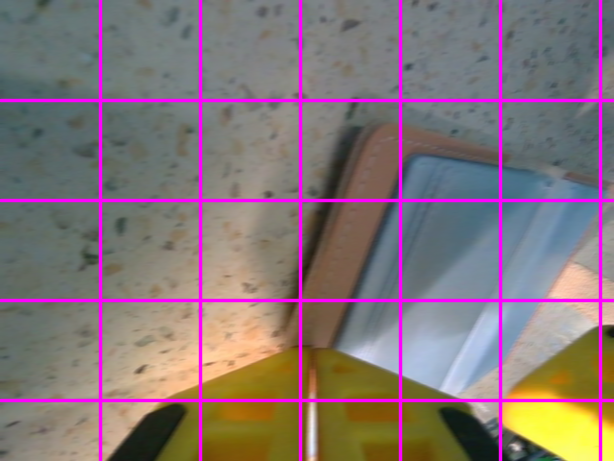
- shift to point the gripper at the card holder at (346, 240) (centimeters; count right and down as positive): 1, -3
